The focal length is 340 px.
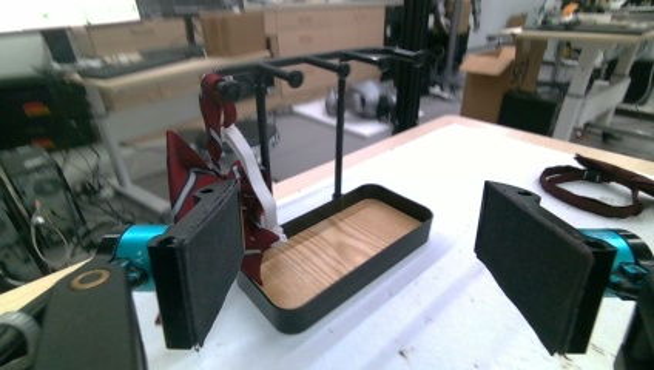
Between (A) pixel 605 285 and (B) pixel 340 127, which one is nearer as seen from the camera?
(A) pixel 605 285

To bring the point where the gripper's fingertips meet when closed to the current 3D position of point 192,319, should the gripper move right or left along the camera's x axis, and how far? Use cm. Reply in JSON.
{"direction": "left", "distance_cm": 3.7}

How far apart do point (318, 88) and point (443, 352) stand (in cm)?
316.1

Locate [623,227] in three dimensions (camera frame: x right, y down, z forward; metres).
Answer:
(0.337, 0.048, 0.378)

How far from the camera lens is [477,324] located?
27.1 centimetres

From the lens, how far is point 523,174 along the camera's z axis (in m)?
0.492

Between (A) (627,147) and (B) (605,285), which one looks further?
(A) (627,147)

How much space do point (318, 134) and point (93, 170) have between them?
57.09 inches

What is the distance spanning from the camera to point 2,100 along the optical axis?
2.019 m

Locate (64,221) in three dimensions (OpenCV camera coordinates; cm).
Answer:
(-109.1, 15.0, 137.4)

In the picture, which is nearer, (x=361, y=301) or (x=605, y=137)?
(x=361, y=301)

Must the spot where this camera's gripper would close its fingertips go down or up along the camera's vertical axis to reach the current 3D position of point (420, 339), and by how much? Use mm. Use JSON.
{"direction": "down", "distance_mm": 113}

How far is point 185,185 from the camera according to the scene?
199mm

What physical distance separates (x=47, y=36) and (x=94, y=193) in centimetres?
75.6

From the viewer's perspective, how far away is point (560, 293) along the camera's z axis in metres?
0.068

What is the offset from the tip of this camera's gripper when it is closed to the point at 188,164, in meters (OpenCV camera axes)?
(-0.096, -0.020, 0.095)

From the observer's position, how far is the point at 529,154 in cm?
55.2

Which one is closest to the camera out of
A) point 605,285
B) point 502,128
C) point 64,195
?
point 605,285

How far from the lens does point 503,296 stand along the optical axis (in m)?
0.295

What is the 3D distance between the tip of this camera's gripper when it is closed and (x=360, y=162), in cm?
46.8

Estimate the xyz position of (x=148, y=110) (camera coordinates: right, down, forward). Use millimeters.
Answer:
(-901, -378, 1681)

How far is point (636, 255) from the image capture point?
0.227ft

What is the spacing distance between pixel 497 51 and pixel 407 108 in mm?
1130

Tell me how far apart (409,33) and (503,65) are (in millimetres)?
724

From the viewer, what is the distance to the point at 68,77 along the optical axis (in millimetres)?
1232

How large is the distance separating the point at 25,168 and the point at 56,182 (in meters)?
0.104

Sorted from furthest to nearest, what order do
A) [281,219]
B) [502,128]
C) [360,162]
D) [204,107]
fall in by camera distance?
[502,128] → [360,162] → [281,219] → [204,107]
